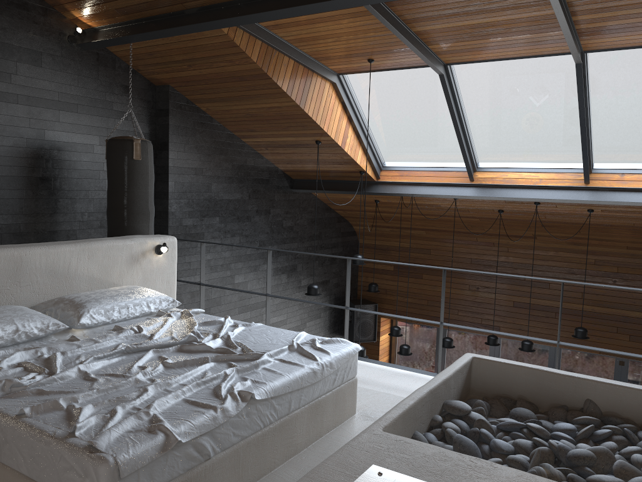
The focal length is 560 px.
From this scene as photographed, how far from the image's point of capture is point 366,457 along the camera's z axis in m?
2.03

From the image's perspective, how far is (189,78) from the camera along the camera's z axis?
5923 mm

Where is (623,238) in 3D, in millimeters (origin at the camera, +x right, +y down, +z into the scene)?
(4111, -14, 7556)

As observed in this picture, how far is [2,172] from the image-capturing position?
4866 millimetres

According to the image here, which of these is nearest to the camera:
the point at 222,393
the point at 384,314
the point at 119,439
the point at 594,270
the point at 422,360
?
the point at 119,439

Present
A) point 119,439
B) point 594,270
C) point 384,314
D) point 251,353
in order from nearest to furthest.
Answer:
point 119,439 < point 251,353 < point 384,314 < point 594,270

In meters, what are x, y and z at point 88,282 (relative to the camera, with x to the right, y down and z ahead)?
(-1.66, 0.30, 3.96)

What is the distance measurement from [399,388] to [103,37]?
165 inches

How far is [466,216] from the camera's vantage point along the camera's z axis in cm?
818

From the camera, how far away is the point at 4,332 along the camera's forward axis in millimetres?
3007

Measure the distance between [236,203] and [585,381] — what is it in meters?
5.13

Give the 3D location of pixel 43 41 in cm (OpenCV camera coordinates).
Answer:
(-254, -182, 510)

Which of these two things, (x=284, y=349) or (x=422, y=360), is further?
(x=422, y=360)

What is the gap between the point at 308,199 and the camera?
28.6 feet

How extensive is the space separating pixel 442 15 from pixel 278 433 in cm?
364

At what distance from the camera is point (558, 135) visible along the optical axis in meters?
6.13

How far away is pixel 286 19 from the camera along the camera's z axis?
5028mm

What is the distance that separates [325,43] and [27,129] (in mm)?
2914

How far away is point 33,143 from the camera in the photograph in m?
5.09

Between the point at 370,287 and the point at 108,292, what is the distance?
520cm

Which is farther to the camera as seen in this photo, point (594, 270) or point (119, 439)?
point (594, 270)

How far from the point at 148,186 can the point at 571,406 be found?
3.96 metres

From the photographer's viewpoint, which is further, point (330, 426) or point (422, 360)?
point (422, 360)
